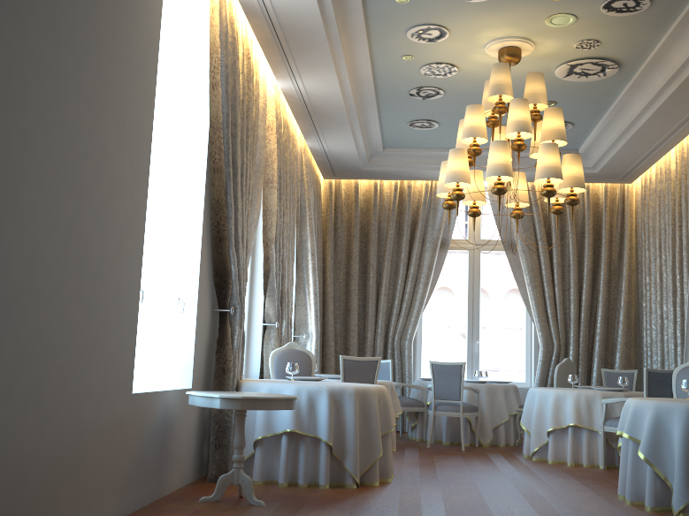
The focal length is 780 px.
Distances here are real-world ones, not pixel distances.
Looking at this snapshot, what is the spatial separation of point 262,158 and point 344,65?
1304mm

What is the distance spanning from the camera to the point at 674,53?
7950mm

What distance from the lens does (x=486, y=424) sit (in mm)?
10677

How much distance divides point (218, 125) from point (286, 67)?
185 centimetres

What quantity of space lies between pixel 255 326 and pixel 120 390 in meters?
4.46

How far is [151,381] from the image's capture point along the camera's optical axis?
640cm

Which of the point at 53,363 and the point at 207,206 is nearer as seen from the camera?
the point at 53,363

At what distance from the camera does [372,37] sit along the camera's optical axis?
7.97 meters

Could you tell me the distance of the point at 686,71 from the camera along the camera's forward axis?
8.02 meters

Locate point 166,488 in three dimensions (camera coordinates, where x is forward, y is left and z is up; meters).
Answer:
(5.79, 1.31, -1.70)

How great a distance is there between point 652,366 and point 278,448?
23.0ft

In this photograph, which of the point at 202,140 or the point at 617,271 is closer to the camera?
the point at 202,140

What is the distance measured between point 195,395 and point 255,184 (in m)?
3.08

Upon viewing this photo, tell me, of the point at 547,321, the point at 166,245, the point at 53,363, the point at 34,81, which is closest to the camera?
the point at 34,81

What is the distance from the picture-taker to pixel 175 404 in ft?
19.5

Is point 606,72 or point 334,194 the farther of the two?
point 334,194

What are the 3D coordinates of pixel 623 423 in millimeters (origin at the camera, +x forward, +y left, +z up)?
(6705, -2354, -1396)

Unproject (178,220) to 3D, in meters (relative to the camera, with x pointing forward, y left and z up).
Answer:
(6.57, 1.40, 0.32)

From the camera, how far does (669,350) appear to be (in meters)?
10.9

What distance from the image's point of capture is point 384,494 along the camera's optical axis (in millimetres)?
6291

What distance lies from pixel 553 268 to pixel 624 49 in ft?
16.6

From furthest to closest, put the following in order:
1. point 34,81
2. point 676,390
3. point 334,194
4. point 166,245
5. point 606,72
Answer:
point 334,194 > point 606,72 > point 676,390 > point 166,245 > point 34,81

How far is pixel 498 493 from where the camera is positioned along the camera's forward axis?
260 inches
